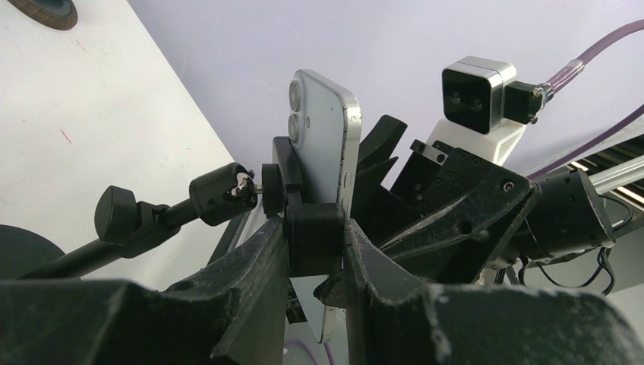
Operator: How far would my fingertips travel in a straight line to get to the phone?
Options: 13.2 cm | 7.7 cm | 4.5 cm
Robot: 4.5 cm
